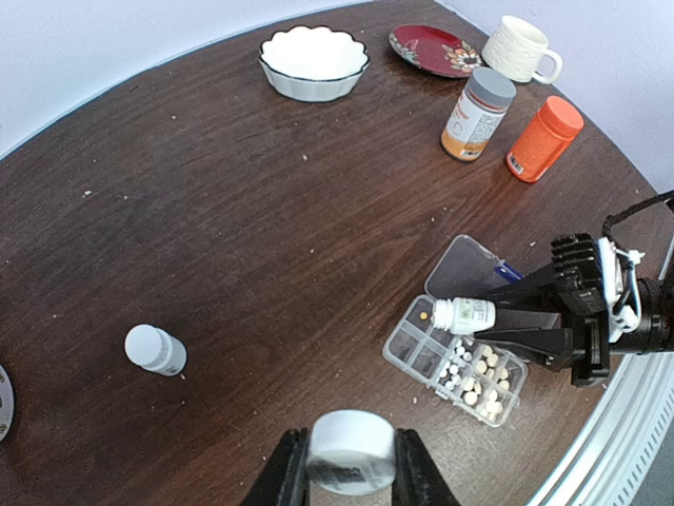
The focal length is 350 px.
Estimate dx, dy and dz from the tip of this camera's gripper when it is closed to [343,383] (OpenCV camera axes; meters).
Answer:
(-0.003, 0.045, 0.187)

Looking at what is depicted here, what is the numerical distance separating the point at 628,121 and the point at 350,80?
1.768 ft

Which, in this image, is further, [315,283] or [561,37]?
[561,37]

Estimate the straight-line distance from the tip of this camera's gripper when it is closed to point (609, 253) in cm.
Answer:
17.1

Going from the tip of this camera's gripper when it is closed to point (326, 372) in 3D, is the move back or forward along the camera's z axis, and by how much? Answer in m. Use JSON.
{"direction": "forward", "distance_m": 0.189}

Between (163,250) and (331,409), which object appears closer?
(331,409)

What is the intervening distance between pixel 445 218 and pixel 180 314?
27.7 cm

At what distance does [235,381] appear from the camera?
0.27 metres

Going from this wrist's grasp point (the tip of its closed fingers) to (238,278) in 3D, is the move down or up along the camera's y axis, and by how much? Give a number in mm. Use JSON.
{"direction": "up", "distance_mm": 39}

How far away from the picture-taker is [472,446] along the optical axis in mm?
268

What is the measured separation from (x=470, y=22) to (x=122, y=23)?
0.64 m

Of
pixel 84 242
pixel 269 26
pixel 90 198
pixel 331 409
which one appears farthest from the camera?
pixel 269 26

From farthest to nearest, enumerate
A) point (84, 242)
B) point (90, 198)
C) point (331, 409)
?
point (90, 198) → point (84, 242) → point (331, 409)

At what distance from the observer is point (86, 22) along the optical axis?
0.31 meters

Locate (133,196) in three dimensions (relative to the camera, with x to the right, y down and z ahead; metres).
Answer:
(-0.226, -0.071, 0.325)

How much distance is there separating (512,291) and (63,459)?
408 mm

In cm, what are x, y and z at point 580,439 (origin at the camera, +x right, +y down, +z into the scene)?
(23.9, 17.9, 27.8)

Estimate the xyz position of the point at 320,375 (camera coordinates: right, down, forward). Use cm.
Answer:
(-2.1, 9.2, 28.0)

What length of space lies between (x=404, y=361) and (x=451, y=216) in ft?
0.54

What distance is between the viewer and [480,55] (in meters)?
0.53

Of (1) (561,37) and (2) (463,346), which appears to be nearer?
(2) (463,346)

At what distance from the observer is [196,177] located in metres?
0.34

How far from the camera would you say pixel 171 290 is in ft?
0.96

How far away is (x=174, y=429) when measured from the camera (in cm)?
24.3

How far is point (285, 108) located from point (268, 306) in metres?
0.25

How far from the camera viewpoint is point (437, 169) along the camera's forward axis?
0.39 m

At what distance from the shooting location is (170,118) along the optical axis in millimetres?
375
